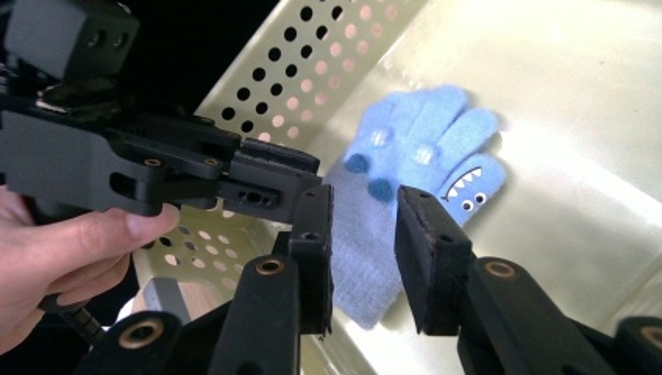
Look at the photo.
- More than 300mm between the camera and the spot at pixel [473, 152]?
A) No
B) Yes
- A
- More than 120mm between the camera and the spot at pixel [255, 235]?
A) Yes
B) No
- A
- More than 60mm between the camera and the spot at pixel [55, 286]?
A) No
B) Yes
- B
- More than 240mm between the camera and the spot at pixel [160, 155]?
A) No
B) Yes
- A
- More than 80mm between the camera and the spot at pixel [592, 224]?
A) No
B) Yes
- B
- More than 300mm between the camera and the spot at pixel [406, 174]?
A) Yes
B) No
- B
